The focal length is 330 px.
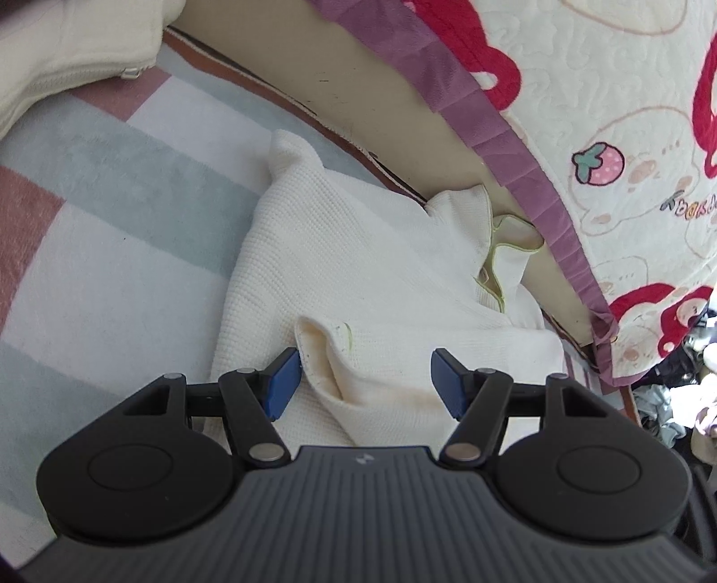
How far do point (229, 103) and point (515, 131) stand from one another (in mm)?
251

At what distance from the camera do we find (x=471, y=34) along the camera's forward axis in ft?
0.655

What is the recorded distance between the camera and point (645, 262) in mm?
432

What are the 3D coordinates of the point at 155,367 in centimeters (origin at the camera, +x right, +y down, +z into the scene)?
(-8.4, 3.6, 11.5)

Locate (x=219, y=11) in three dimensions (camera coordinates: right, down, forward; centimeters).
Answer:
(-11.0, -20.7, 18.0)

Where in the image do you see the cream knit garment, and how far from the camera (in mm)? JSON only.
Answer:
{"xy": [349, 251], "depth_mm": 198}

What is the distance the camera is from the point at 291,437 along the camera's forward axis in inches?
5.32

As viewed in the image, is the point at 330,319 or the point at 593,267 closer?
the point at 330,319

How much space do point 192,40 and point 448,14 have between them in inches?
8.03

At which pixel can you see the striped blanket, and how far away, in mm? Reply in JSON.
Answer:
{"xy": [103, 251], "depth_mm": 114}

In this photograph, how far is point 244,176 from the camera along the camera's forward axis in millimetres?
191

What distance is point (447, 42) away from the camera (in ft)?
0.682

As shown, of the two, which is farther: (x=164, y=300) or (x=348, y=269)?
(x=348, y=269)

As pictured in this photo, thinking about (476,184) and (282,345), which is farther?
(476,184)

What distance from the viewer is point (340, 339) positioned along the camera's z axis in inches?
6.47

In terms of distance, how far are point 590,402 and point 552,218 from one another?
0.350 meters

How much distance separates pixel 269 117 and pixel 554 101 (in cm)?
25.2

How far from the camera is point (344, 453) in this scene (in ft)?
0.198

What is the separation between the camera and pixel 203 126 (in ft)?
0.592
